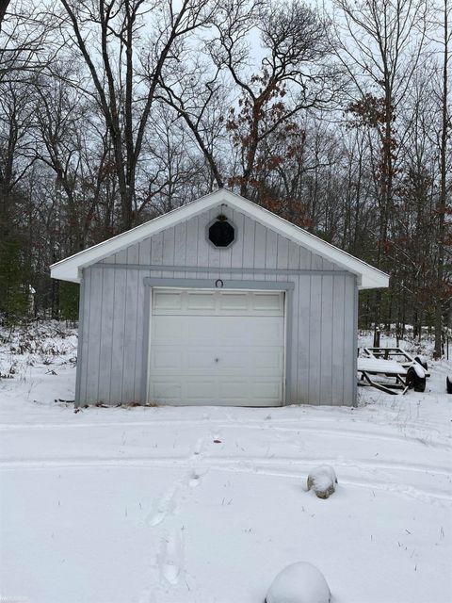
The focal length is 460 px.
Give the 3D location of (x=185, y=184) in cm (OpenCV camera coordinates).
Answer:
(-207, -592, 2311)

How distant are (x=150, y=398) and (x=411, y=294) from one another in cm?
1286

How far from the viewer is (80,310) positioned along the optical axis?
7.93 m

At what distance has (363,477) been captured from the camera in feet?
15.7

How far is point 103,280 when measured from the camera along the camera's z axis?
26.2 feet

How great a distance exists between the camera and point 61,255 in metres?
29.2

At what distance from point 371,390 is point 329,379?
2633mm

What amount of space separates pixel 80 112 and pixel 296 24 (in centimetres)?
1021

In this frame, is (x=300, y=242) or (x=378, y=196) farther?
(x=378, y=196)

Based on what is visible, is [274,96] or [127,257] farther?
[274,96]

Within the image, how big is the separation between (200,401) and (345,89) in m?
15.7

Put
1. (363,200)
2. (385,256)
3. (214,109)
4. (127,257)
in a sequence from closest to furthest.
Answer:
(127,257) < (385,256) < (214,109) < (363,200)

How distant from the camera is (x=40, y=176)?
1058 inches

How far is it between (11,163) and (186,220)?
756 inches

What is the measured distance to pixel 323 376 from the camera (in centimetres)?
828

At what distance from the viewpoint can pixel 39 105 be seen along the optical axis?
19.7 metres

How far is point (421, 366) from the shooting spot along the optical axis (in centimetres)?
1184

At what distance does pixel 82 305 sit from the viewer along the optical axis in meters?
7.89

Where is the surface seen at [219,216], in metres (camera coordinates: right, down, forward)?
(-0.11, -1.51, 8.12)

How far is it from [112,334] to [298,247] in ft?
12.0

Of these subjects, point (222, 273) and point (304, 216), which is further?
point (304, 216)

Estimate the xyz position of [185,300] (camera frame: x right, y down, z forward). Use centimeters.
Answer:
(-74, -3, 844)

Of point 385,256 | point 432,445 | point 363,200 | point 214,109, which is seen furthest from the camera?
point 363,200
